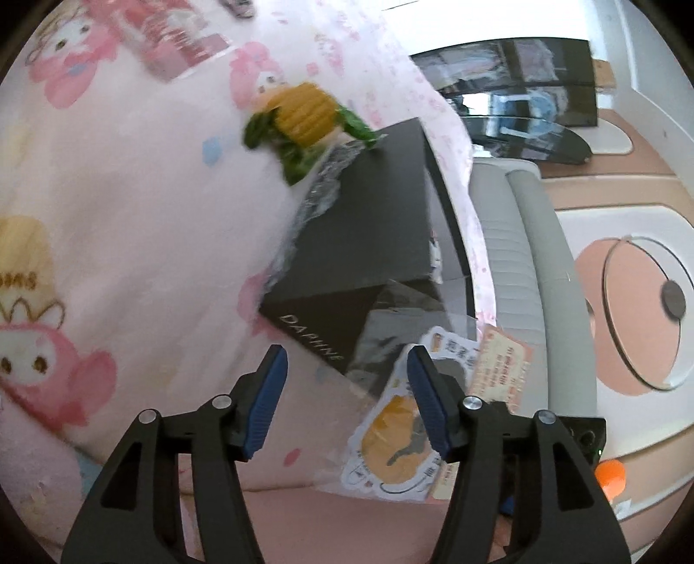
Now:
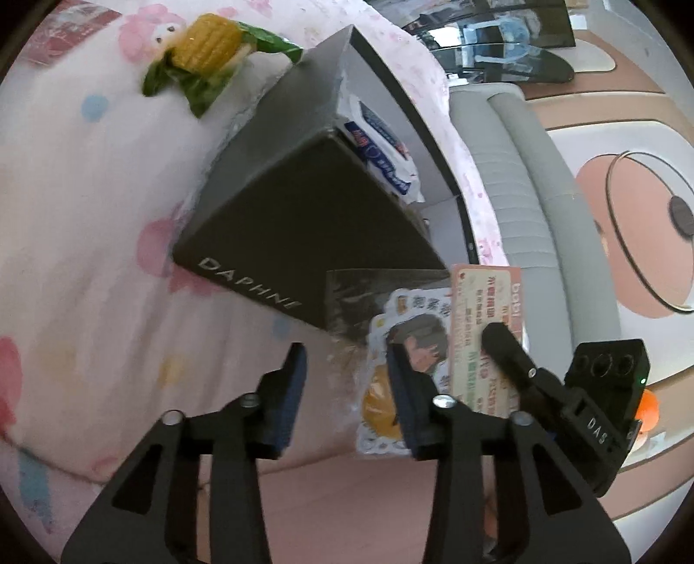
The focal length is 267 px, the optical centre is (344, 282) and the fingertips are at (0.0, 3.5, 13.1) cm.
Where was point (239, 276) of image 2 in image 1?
[308, 332]
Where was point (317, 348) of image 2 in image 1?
[338, 393]
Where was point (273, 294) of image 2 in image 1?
[327, 348]
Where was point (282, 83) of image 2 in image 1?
[356, 166]
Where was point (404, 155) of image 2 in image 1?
[434, 241]
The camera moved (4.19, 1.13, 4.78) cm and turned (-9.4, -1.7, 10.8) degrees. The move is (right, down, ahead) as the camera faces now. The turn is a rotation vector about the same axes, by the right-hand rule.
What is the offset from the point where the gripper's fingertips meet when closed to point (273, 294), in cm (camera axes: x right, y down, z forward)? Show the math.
Same point in image 1: (327, 348)
Lens distortion: small
Corrected for the turn = (327, 348) rotated by (9.4, 1.7, -10.8) degrees = (344, 304)
Parallax in x = 344 - 273 = 71 px
Pixels from centre = 344 - 344 = 0 px
Depth = (focal length * move right - pixels from centre * move ahead) / parallax = (267 * 4.19 - 0 * 4.78) / 71 = (1118.73 - 0) / 71 = 1118.73 / 71 = 15.8 cm
Right of the camera = (x - centre x) * depth / focal length = (273 - 344) * 15.8 / 267 = -4.2 cm
Down from the camera = (y - centre y) * depth / focal length = (294 - 282) * 15.8 / 267 = 0.7 cm
Offset = (right, down, depth) - fingertips = (-4.2, 0.7, 15.8) - (0.0, 3.5, 13.1) = (-4.2, -2.8, 2.7) cm
Would closing now pinch that exact spot? no
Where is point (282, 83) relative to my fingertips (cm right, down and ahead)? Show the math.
Same point in image 1: (356, 166)
Lens distortion: too large to triangulate
Depth ≈ 14.5 cm
Right of the camera ≈ -4.4 cm
Down from the camera ≈ -13.9 cm
Offset = (right, down, depth) - fingertips = (-4.4, -13.9, 14.5) - (0.0, 3.5, 13.1) = (-4.4, -17.4, 1.4) cm
Would closing now pinch that exact spot? no
